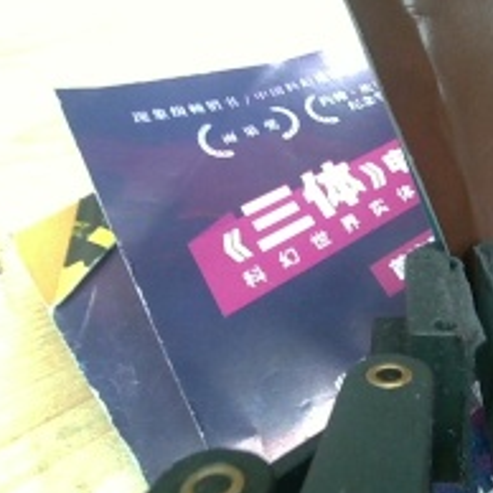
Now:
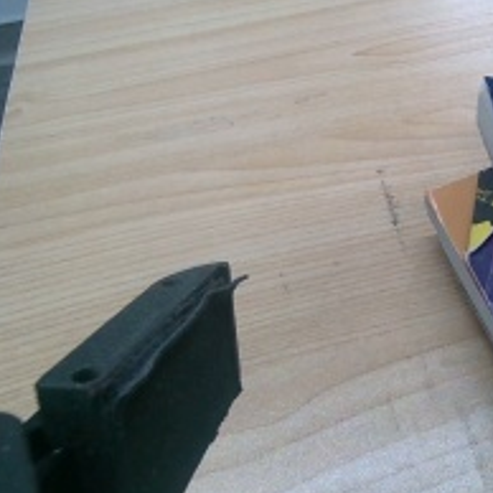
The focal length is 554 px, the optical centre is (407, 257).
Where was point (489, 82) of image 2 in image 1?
[61, 96]
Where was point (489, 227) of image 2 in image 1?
[82, 269]
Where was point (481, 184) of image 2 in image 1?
[79, 215]
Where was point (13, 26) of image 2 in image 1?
out of view
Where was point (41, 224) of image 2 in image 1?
out of view
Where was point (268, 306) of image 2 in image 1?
out of view
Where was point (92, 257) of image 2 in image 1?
out of view
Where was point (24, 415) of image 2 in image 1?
out of view
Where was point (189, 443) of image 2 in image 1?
on the gripper
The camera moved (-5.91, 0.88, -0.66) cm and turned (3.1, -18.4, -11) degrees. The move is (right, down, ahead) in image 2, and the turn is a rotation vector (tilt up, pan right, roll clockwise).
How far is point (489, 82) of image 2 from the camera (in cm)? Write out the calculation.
Same point in image 1: (61, 96)
Lens distortion: small
With the camera's turn undone = (61, 96) rotated by (-3.1, 18.4, 11) degrees = (303, 106)
Disparity in x = 303 - 489 = -186 px
Pixels from centre = 303 - 407 = -104 px
Depth = (focal length * move right - pixels from centre * move ahead) / disparity = (554 * (-5.91) - (-104) * (-0.66)) / (-186) = (-3274.14 - 68.64) / (-186) = -3342.78 / (-186) = 18.0 cm
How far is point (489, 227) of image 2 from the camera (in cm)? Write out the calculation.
Same point in image 1: (82, 269)
Lens distortion: small
With the camera's turn undone = (82, 269) rotated by (-3.1, 18.4, 11) degrees = (289, 257)
Disparity in x = 289 - 489 = -200 px
Pixels from centre = 289 - 407 = -118 px
Depth = (focal length * move right - pixels from centre * move ahead) / disparity = (554 * (-5.91) - (-118) * (-0.66)) / (-200) = (-3274.14 - 77.88) / (-200) = -3352.02 / (-200) = 16.8 cm
